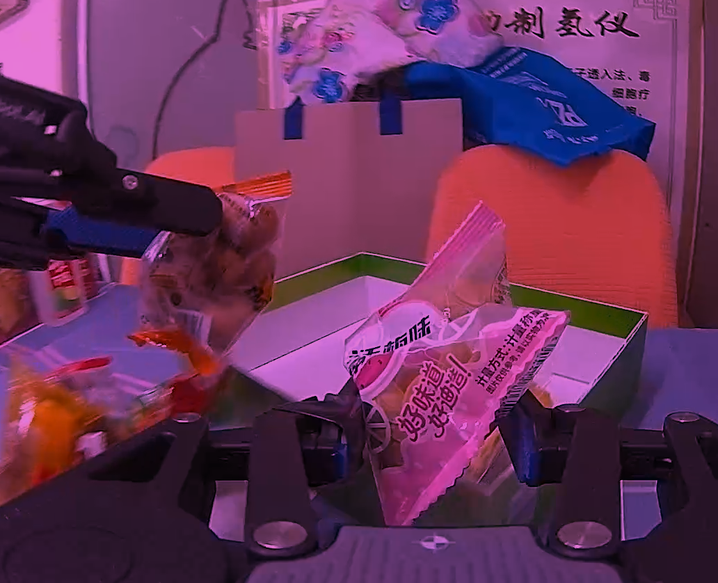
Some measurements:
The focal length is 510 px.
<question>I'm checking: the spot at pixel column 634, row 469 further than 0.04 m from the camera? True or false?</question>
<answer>true</answer>
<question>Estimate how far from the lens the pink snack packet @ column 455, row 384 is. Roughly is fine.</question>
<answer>around 0.11 m</answer>
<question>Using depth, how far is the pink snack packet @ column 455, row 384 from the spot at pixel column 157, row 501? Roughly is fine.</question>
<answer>around 0.07 m</answer>
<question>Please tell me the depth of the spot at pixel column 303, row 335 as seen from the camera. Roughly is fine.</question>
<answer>around 0.46 m</answer>
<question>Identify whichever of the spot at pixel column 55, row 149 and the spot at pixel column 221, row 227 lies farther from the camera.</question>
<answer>the spot at pixel column 221, row 227</answer>
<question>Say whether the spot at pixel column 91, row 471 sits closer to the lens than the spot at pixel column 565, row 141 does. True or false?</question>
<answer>true</answer>
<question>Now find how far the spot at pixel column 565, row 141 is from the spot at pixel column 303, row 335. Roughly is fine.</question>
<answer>around 0.45 m</answer>
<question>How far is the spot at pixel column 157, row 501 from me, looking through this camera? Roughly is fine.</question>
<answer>around 0.06 m</answer>
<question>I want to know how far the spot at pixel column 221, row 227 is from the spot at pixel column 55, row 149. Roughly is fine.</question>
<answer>around 0.08 m</answer>
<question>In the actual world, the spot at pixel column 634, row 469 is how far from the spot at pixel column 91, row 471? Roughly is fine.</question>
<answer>around 0.09 m</answer>
